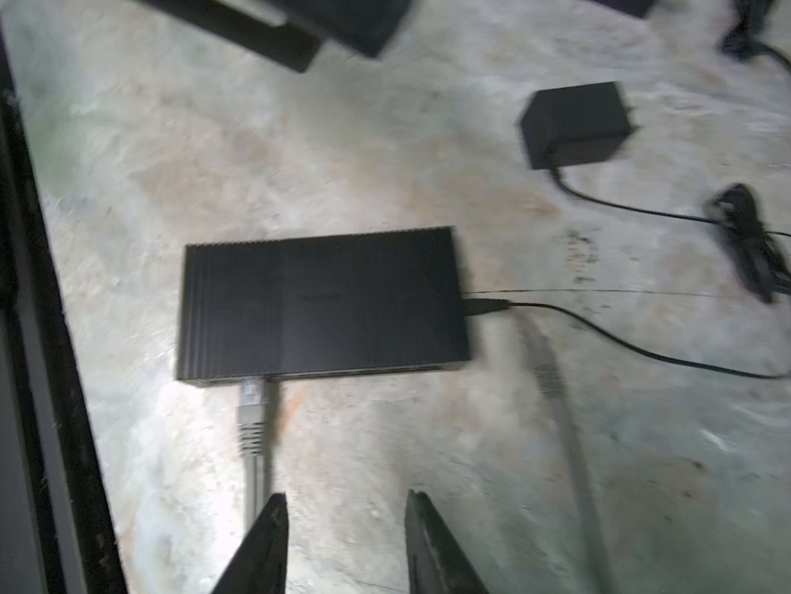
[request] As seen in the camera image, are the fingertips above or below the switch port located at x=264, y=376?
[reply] Below
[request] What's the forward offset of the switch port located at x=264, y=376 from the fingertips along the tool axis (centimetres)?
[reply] Approximately 7.9 centimetres
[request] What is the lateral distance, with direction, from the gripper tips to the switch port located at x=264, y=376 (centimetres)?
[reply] Left 3.8 centimetres
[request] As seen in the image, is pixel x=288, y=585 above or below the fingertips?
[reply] Below
